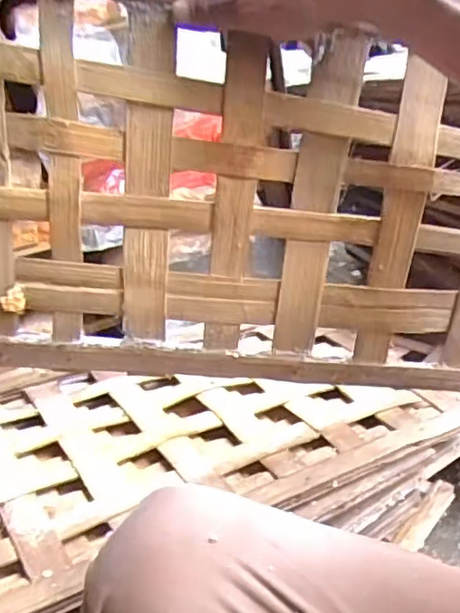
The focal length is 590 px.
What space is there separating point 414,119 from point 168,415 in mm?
351

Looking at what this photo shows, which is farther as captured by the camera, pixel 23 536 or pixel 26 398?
pixel 26 398

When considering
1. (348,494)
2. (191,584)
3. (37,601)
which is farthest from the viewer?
(348,494)

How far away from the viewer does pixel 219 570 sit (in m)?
0.28

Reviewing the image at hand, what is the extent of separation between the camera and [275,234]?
0.54 meters

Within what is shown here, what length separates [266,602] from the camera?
27.3 centimetres

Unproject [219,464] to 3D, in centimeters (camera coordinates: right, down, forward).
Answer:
(-0.9, 14.4, 51.9)

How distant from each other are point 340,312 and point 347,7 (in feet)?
0.77

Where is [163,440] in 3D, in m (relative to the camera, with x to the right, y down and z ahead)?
(-0.062, 0.129, 0.556)

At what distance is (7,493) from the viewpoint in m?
0.49

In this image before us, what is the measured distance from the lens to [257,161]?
517 mm

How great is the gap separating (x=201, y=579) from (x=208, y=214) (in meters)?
0.33

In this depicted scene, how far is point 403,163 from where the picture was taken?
517 millimetres

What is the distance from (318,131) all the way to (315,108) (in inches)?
0.69

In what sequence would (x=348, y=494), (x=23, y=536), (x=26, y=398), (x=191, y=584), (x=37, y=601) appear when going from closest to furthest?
(x=191, y=584) → (x=37, y=601) → (x=23, y=536) → (x=348, y=494) → (x=26, y=398)

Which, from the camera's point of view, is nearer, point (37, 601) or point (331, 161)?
point (37, 601)

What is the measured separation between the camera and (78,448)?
1.779ft

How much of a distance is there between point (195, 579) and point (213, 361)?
292 mm

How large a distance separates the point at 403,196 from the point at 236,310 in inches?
6.91

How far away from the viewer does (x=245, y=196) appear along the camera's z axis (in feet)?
1.72

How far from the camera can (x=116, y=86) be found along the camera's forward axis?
508 mm

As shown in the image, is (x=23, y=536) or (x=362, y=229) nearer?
(x=23, y=536)

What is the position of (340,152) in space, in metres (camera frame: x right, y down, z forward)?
(0.094, -0.123, 0.517)
